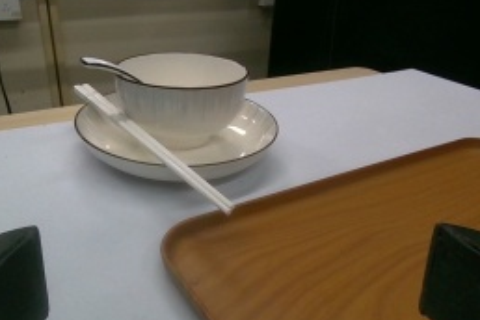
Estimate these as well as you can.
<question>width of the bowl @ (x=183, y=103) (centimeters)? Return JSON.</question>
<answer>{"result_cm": 10.2}</answer>
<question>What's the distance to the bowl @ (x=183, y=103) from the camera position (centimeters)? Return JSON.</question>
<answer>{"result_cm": 31.1}</answer>
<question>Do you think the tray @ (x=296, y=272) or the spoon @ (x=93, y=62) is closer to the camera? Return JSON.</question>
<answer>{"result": "tray"}</answer>
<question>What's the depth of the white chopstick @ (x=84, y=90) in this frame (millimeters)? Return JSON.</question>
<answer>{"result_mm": 396}</answer>
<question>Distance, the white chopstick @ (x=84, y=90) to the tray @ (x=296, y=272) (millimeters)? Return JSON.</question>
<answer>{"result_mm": 276}</answer>
